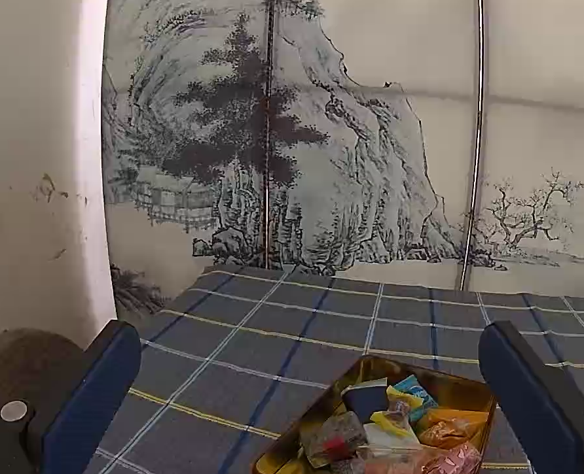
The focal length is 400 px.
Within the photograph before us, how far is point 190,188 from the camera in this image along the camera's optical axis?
0.998 m

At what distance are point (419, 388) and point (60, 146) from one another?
104.5 cm

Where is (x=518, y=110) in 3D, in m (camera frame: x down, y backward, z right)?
(-0.283, -0.785, 0.520)

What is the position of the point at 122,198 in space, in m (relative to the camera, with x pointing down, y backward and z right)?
(-0.101, -1.051, -0.473)

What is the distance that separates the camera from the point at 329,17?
2.683 feet

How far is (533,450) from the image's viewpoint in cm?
7.0

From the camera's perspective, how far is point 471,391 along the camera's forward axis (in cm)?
40.8

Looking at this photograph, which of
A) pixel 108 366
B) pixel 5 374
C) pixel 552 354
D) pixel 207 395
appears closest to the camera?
pixel 108 366

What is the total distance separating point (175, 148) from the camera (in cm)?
97.7

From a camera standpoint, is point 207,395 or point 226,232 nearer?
point 207,395

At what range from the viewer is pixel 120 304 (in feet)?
3.792

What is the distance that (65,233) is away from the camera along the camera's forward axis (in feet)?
3.394

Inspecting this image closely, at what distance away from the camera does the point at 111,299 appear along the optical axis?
115.4cm

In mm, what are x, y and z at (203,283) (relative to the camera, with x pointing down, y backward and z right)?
(97, -818, -183)

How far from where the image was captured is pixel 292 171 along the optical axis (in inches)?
36.86

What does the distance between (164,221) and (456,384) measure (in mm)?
843

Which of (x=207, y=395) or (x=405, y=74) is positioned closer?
(x=207, y=395)

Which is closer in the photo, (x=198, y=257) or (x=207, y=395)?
(x=207, y=395)

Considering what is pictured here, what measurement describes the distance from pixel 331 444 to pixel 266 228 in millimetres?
688

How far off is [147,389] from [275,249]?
22.91 inches

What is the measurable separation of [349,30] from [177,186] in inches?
22.49

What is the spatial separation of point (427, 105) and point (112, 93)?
816 millimetres

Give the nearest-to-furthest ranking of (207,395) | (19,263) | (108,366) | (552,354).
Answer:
(108,366), (207,395), (552,354), (19,263)
